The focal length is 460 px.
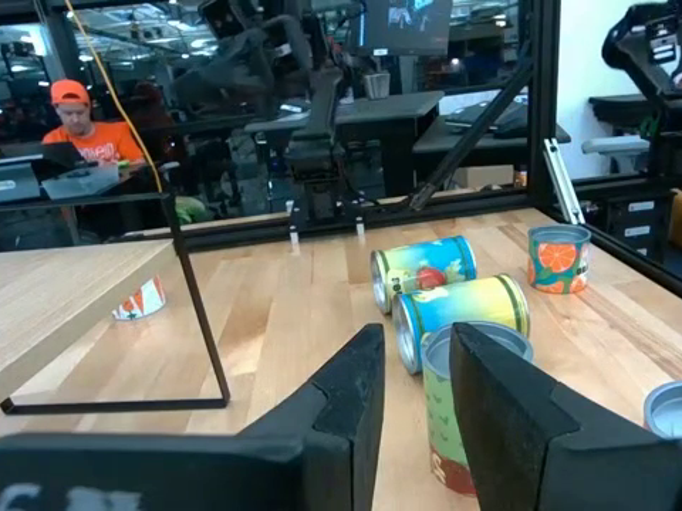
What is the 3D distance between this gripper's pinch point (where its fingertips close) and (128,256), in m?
0.252

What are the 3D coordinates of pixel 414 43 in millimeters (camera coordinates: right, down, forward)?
(187, -537, 1153)

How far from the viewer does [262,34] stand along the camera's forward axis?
0.509 metres

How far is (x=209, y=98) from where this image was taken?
0.513 meters

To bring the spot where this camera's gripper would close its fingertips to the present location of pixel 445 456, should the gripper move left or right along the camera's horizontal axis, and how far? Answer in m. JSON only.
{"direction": "right", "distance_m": 0.045}

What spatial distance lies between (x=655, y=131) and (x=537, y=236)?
430mm

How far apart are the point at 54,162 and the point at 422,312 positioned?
2137 mm

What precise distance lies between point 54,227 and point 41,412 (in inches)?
113.92

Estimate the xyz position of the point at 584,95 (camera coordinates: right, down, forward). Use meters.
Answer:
(1.604, -1.052, 2.915)

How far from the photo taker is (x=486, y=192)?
0.800 meters

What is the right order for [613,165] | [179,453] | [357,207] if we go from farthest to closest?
[613,165] → [357,207] → [179,453]

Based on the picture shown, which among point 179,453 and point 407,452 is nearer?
point 179,453

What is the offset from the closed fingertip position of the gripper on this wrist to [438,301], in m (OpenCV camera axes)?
(0.062, 0.017, 0.259)

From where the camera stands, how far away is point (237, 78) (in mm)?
505

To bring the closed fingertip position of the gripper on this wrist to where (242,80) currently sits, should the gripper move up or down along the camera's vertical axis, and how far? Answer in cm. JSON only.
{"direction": "up", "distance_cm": 21.0}

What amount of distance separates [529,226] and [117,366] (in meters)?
0.571

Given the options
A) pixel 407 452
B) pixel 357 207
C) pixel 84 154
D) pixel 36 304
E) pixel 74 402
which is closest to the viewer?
pixel 36 304

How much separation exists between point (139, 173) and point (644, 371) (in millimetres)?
2491

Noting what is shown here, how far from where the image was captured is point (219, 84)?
50.3 centimetres

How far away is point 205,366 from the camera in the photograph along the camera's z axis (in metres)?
0.445

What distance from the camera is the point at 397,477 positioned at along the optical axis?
11.37 inches

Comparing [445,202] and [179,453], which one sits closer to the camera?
[179,453]

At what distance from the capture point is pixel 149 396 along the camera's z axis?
0.411m

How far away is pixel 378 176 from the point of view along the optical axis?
112.2 cm

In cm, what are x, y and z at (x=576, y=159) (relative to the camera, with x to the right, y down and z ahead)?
(71.8, -29.3, 135.4)

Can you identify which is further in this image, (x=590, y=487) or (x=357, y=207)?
(x=357, y=207)
